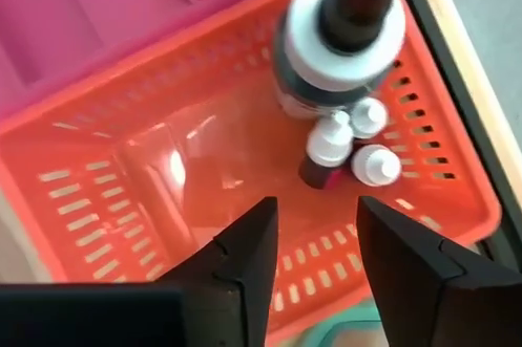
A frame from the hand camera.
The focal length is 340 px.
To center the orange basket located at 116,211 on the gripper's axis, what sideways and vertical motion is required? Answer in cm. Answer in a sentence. Move 9.1 cm to the left and 2.2 cm down.
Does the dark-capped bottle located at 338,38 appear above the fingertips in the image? Yes.
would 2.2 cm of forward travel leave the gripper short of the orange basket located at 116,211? yes
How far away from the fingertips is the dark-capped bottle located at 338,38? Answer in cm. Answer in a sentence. I'd put it at 5.6 cm.
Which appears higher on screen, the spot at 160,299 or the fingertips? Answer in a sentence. In the image, the fingertips appear higher than the spot at 160,299.
